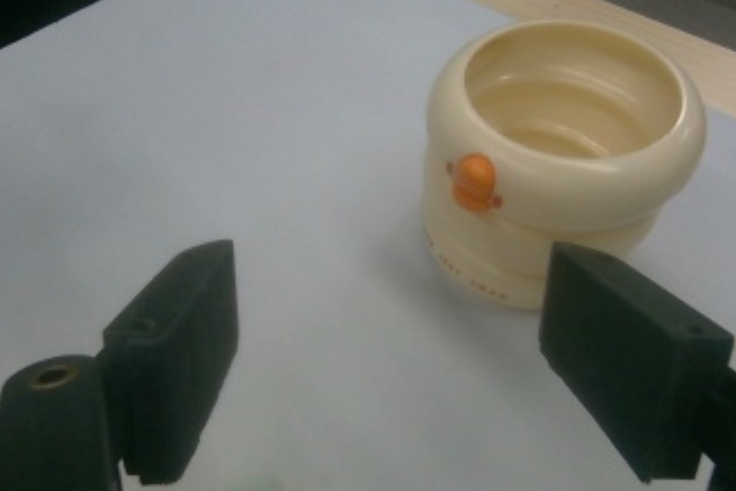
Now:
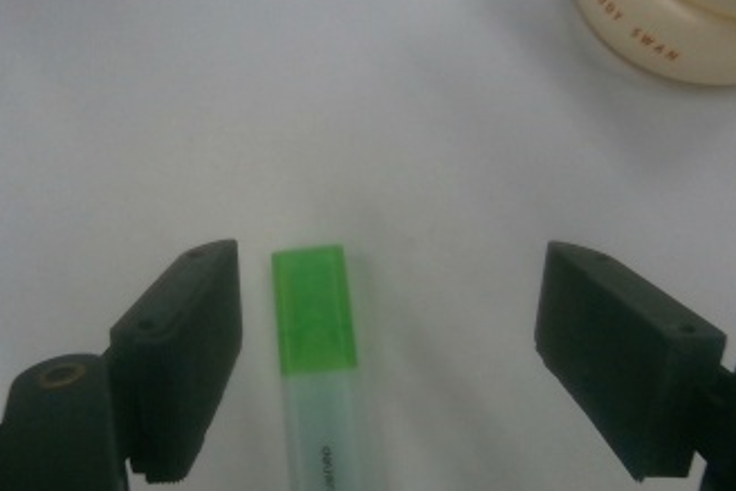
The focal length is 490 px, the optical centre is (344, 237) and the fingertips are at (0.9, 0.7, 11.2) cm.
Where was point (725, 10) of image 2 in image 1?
[524, 270]
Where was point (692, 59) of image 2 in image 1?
[516, 298]
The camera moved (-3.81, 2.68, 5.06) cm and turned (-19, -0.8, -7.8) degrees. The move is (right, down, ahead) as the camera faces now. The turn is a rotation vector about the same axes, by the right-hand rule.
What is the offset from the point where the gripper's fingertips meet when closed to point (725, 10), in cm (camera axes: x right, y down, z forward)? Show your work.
In image 1: (524, 270)
Lens distortion: small
With the camera's turn undone = (524, 270) rotated by (19, 0.8, 7.8) degrees = (541, 131)
Parallax in x = 541 - 725 = -184 px
Pixels from centre = 541 - 344 = 197 px
Depth = (focal length · move right - pixels from centre · move ahead) / parallax = (490 · (-3.81) - 197 · 5.06) / (-184) = (-1866.9 - 996.82) / (-184) = -2863.72 / (-184) = 15.6 cm
Right of the camera ≈ 12.3 cm
Down from the camera ≈ -7.3 cm
Offset = (right, down, depth) - fingertips = (12.3, -7.3, 15.6) - (0.9, 0.7, 11.2) = (11.4, -8.0, 4.4) cm
Between the fingers? no
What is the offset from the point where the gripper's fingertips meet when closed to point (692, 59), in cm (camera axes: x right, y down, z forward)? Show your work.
In image 1: (516, 298)
Lens distortion: small
With the camera's turn undone = (516, 298) rotated by (19, 0.8, 7.8) degrees = (526, 158)
Parallax in x = 526 - 692 = -166 px
Pixels from centre = 526 - 344 = 182 px
Depth = (focal length · move right - pixels from centre · move ahead) / parallax = (490 · (-3.81) - 182 · 5.06) / (-166) = (-1866.9 - 920.92) / (-166) = -2787.82 / (-166) = 16.8 cm
Right of the camera ≈ 12.1 cm
Down from the camera ≈ -6.2 cm
Offset = (right, down, depth) - fingertips = (12.1, -6.2, 16.8) - (0.9, 0.7, 11.2) = (11.2, -6.9, 5.6) cm
Between the fingers? no
